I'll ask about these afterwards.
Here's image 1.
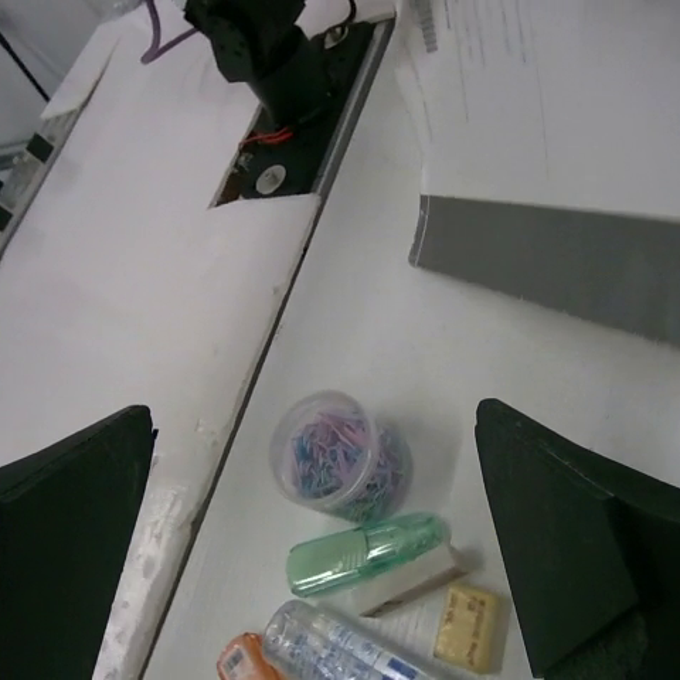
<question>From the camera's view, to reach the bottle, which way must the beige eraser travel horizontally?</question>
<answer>Left</answer>
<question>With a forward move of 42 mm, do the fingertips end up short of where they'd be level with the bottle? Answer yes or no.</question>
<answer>No</answer>
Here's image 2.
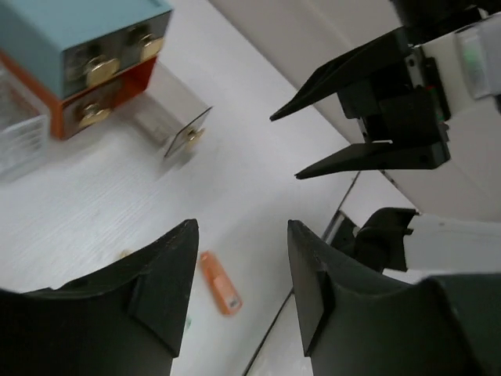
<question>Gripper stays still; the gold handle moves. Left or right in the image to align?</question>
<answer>Right</answer>
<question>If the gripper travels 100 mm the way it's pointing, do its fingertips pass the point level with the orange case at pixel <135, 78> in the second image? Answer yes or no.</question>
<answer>No</answer>
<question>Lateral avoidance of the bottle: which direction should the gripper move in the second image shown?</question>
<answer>Right</answer>
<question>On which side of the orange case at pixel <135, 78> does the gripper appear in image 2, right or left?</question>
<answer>Right</answer>
